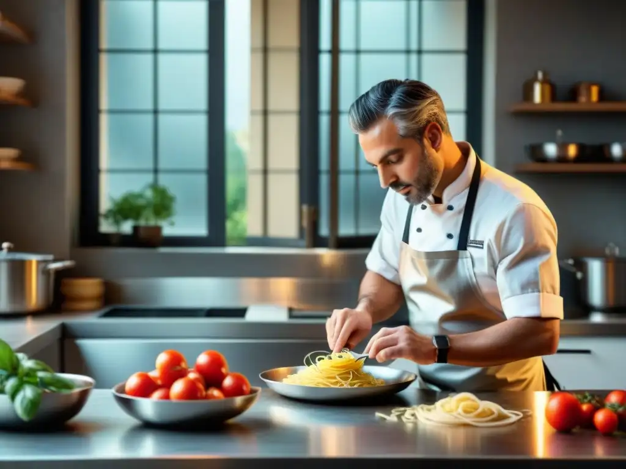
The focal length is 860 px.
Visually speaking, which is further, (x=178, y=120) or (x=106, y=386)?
(x=178, y=120)

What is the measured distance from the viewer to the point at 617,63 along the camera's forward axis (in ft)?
14.4

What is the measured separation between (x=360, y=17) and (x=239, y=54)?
21.6 feet

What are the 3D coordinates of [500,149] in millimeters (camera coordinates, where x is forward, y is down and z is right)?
(4352, -433, 951)

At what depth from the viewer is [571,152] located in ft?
13.6

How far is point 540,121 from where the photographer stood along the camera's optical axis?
436 centimetres

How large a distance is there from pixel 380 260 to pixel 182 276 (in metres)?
1.81

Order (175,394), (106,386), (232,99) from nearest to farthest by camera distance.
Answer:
(175,394), (106,386), (232,99)

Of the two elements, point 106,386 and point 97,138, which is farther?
point 97,138

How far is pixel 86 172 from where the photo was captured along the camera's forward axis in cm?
455

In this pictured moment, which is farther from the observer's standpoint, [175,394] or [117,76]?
[117,76]

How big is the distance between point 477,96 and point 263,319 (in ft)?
5.91

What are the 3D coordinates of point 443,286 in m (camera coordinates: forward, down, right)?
(2.56, 0.16, 0.39)

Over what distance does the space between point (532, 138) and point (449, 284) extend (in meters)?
2.06

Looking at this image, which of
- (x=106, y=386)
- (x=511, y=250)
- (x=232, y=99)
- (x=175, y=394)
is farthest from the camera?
(x=232, y=99)

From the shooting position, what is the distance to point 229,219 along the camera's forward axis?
1371cm

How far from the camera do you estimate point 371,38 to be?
4.42 meters

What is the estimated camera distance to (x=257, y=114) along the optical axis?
4.54 meters

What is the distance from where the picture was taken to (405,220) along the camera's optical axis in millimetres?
2746

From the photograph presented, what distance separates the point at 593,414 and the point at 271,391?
0.81 metres

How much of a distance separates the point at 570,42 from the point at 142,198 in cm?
236

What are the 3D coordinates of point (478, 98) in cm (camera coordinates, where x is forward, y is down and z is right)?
(465, -74, 90)

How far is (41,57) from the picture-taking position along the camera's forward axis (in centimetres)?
423
